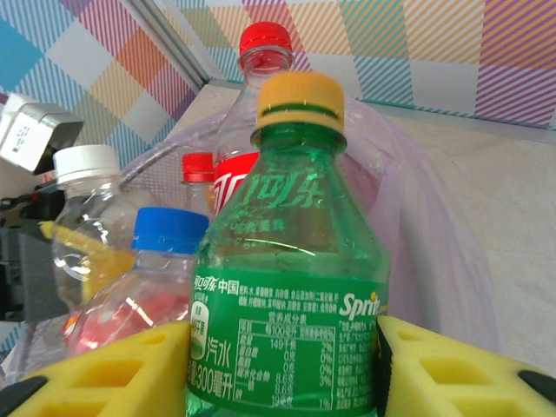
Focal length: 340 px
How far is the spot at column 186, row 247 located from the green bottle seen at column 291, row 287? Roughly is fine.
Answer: About 7 cm.
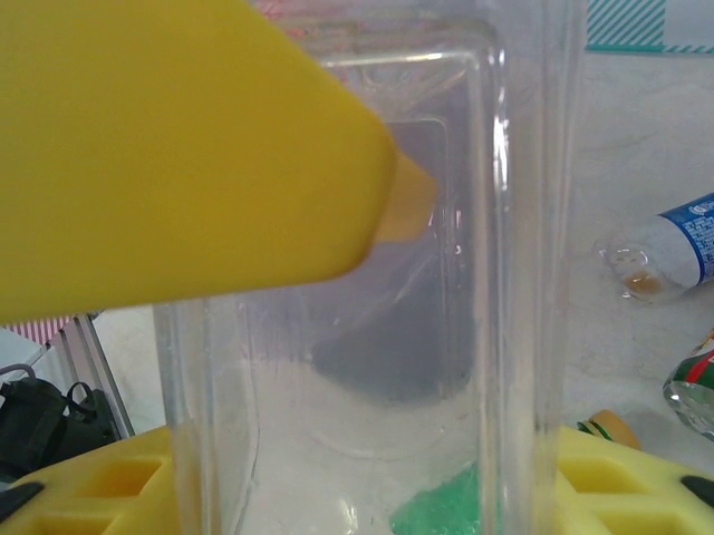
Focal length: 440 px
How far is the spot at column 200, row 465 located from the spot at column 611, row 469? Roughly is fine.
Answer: About 7 cm.
